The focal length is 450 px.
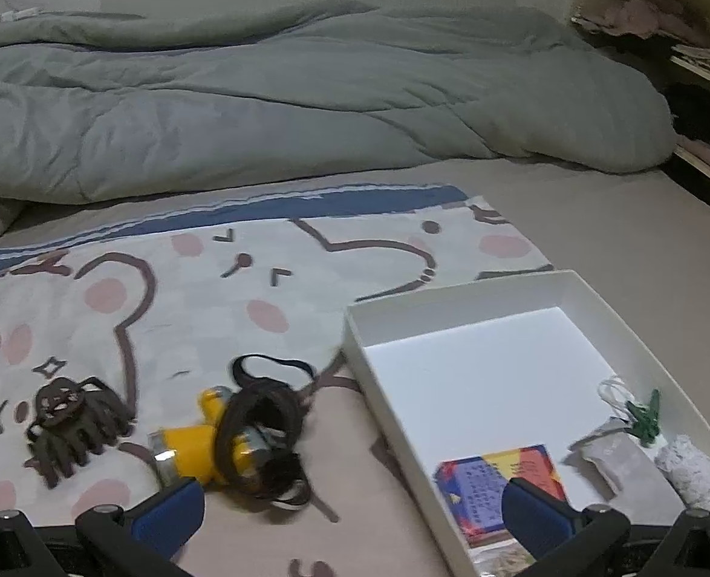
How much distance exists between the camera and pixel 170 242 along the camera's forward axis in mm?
451

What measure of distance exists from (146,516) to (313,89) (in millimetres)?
689

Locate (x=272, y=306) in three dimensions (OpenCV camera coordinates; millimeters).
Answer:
(-78, 16, 423)

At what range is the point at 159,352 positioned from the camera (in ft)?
1.186

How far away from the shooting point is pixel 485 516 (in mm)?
257

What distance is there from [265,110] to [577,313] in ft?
1.679

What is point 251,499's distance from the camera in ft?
0.880

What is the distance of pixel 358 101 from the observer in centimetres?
68.9

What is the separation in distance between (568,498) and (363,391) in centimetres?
18.1

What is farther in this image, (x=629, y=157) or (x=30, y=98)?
(x=629, y=157)

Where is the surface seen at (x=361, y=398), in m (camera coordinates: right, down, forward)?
(0.006, 0.087, 0.351)

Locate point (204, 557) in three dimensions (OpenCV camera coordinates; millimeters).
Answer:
(-95, 162, 231)

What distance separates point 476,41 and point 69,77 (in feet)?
2.813

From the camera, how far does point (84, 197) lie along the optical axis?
0.552m

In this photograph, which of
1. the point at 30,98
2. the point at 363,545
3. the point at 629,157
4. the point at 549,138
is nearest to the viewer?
the point at 363,545

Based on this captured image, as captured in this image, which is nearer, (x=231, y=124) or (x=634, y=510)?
(x=634, y=510)

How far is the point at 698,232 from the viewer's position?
31.27 inches

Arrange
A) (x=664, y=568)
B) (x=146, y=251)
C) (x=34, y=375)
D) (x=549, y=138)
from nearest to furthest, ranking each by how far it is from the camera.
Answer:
(x=664, y=568) → (x=34, y=375) → (x=146, y=251) → (x=549, y=138)

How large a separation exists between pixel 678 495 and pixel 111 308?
54.1 cm

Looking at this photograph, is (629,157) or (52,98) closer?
(52,98)

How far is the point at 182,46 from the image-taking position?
0.748 m

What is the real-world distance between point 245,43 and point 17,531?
96.5cm

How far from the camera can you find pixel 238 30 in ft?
2.616
